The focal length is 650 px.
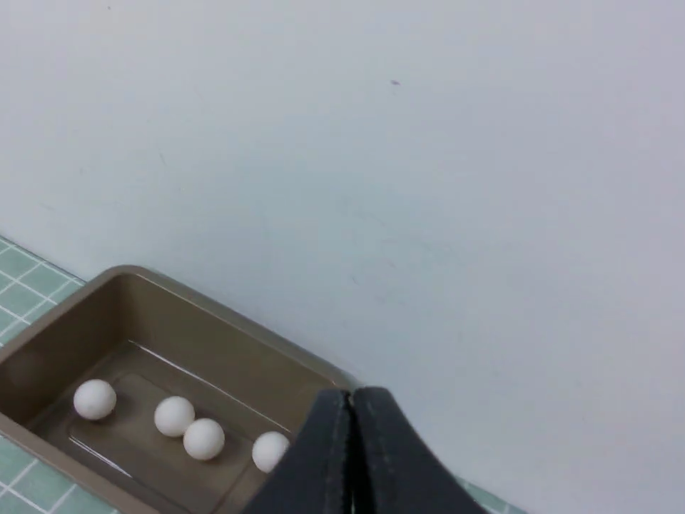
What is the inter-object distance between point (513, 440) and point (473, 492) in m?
0.099

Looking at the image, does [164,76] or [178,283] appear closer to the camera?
[164,76]

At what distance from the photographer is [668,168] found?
0.425m

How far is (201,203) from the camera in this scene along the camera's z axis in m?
0.632

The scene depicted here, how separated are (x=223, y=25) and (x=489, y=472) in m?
0.506

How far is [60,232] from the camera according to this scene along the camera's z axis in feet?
2.524

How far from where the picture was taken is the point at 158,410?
65.3cm

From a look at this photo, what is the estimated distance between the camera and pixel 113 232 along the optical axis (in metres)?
0.724

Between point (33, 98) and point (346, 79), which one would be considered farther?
point (33, 98)

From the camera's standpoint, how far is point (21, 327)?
0.723 meters

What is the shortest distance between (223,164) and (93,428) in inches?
11.90

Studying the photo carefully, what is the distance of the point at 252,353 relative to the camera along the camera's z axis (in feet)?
2.202

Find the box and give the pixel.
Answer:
(41, 336)

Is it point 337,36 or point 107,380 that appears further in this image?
point 107,380

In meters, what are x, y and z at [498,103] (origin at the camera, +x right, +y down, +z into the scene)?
(0.106, -0.105, 0.447)

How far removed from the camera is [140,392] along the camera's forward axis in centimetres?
69.4

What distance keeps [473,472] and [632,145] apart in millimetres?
405

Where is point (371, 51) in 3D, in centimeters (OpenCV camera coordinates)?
(2.0, -14.6, 46.4)
